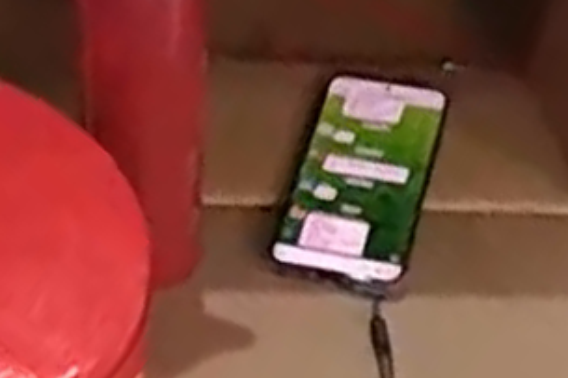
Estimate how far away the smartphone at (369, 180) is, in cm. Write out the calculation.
Opposite edges: (384, 80), (332, 277)
Actual span across the line of sight ≈ 11.9 cm
Span in pixels = √((384 − 332)² + (277 − 80)²) = 204 px
Focal length ≈ 1280 px
Distance = focal length × actual span ÷ span in pixels = 1280 × 11.9 ÷ 204 = 74.7 cm
